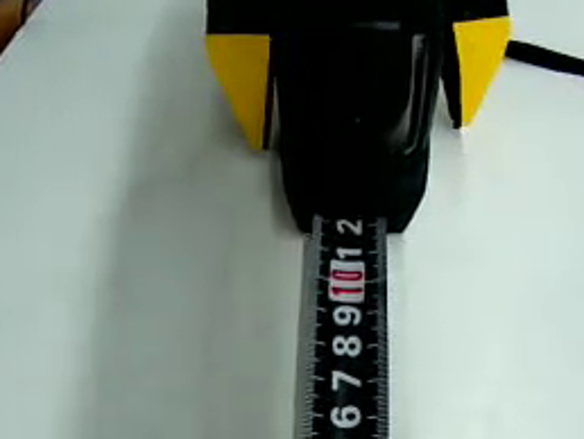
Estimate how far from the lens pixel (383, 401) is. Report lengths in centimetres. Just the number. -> 11.2
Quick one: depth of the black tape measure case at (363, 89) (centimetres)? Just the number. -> 12.1
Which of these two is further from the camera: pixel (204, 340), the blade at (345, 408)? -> pixel (204, 340)
